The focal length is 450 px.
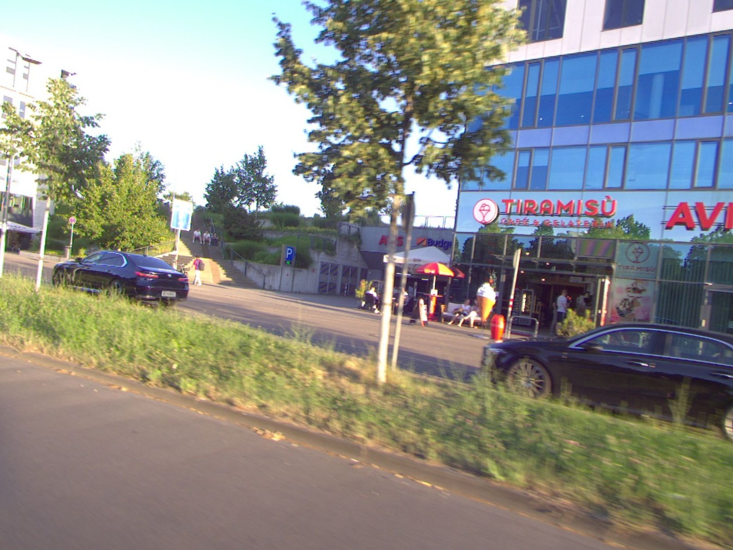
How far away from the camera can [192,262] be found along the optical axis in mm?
30703

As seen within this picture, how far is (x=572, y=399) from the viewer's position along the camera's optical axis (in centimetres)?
650

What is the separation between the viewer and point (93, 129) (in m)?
12.1

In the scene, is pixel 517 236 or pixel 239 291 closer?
pixel 517 236

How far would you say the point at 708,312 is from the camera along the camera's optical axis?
14854 millimetres

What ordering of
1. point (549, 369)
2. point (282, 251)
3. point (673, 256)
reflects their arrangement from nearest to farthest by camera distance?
point (549, 369), point (673, 256), point (282, 251)

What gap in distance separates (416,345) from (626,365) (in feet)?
20.3

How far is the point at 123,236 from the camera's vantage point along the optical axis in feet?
105

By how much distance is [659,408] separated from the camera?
605cm

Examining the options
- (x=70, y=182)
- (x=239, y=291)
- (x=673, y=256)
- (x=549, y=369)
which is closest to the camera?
(x=549, y=369)

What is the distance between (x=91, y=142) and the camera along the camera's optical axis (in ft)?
38.8

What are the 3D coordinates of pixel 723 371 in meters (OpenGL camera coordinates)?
(4.62, -1.21, -5.78)

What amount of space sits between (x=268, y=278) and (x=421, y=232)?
11928mm

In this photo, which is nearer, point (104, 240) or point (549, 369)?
point (549, 369)

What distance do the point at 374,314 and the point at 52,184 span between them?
1254 centimetres

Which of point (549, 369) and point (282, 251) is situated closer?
point (549, 369)

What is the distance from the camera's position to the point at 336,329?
13.7 meters

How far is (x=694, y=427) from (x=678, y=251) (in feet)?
40.3

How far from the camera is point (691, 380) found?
589 cm

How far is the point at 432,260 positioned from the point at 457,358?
10350 mm

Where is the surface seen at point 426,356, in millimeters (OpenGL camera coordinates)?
(1412, -1843, -10583)

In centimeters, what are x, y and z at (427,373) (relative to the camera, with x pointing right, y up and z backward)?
(114, -177, -841)

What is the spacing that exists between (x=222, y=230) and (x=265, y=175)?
247 inches
